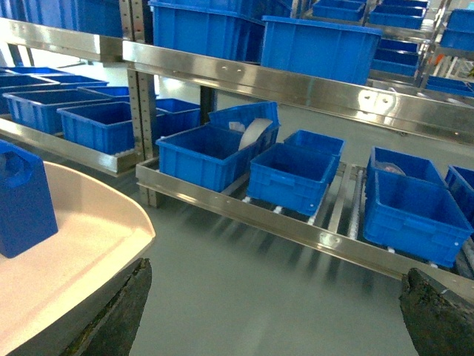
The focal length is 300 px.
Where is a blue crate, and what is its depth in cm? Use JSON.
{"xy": [346, 47], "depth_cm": 86.9}
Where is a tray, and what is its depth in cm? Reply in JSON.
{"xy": [106, 230], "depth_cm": 29.6}
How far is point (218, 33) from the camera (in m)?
1.009
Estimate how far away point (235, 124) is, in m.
1.814
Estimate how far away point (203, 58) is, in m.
1.036
